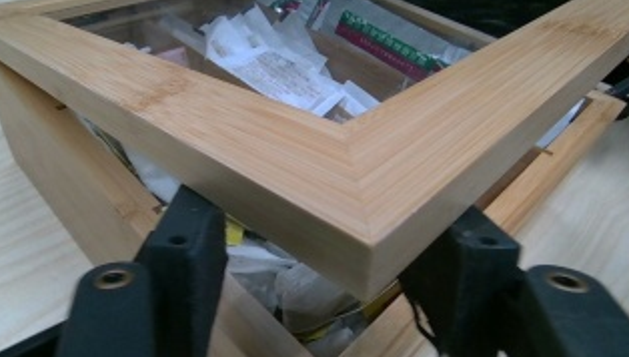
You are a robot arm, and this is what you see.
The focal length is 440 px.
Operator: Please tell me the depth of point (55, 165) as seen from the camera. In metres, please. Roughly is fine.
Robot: 0.17 m
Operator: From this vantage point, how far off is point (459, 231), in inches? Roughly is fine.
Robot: 3 in
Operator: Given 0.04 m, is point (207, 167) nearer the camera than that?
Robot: no
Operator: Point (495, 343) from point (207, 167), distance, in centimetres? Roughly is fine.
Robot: 6 cm
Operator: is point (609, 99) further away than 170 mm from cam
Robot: yes
